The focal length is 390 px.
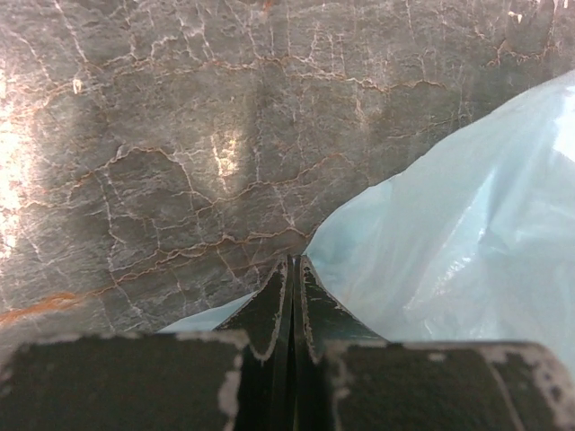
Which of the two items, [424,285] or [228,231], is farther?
[424,285]

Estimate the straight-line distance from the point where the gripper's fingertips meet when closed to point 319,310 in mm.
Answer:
58

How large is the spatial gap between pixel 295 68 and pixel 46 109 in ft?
0.242

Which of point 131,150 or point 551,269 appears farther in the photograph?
point 551,269

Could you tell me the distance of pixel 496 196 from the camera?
0.186m

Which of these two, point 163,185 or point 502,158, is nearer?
point 163,185

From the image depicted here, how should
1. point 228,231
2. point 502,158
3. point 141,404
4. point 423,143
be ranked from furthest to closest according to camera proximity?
point 502,158 > point 423,143 > point 228,231 > point 141,404

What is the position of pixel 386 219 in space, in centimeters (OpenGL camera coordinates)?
(4.5, -0.2, -17.6)

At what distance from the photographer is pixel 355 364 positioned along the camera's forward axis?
0.031m

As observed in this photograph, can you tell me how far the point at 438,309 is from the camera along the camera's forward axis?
0.182 metres

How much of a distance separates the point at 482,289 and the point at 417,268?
0.134 ft

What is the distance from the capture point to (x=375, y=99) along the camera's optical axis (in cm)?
14.6

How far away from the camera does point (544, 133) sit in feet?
0.610

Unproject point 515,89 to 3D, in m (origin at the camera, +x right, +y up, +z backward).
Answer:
(0.106, 0.059, -0.178)

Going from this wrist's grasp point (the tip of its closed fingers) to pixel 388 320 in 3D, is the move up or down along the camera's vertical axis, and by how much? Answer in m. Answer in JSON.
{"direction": "down", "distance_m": 0.029}

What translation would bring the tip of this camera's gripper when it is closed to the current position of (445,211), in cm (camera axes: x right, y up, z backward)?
(7.2, 2.1, -3.1)

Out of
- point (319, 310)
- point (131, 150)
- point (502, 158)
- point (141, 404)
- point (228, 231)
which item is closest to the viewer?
point (141, 404)

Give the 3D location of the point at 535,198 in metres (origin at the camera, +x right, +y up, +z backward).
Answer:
(0.124, 0.008, -0.191)

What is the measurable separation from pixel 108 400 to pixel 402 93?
14.8 centimetres

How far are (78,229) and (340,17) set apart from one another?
4.23 inches

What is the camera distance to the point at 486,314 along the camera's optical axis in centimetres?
19.1

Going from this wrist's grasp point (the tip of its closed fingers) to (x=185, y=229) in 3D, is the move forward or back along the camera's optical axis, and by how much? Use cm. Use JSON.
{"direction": "back", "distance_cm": 1.9}

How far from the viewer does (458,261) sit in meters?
0.183

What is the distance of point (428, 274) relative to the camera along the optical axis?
178 mm

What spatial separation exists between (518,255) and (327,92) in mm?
134

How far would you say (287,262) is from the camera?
0.446ft

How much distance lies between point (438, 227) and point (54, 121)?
0.509ft
